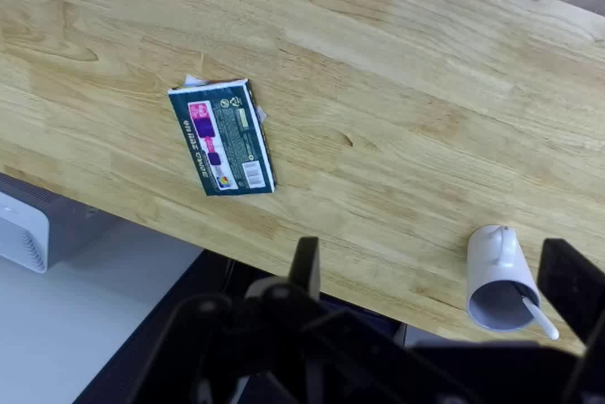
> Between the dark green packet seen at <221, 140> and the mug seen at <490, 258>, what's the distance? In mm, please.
It's about 385 mm.
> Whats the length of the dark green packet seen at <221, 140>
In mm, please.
Estimated 163 mm.
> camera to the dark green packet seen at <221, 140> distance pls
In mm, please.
Maybe 561 mm.
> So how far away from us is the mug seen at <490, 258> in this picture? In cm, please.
The camera is 50.7 cm from the mug seen at <490, 258>.
